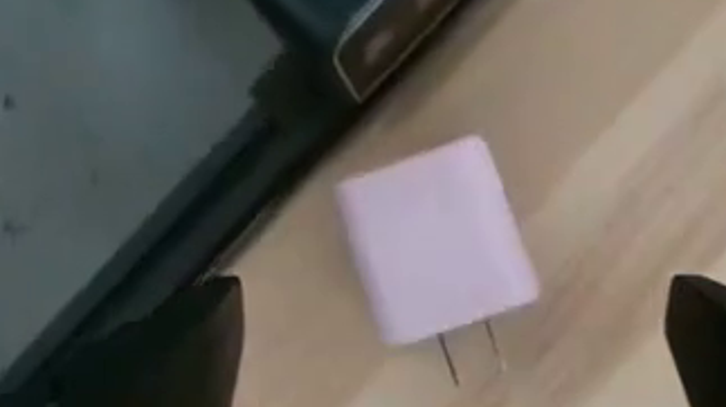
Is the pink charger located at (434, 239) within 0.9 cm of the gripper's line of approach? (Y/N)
N

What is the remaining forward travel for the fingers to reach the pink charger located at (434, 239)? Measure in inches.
3 in

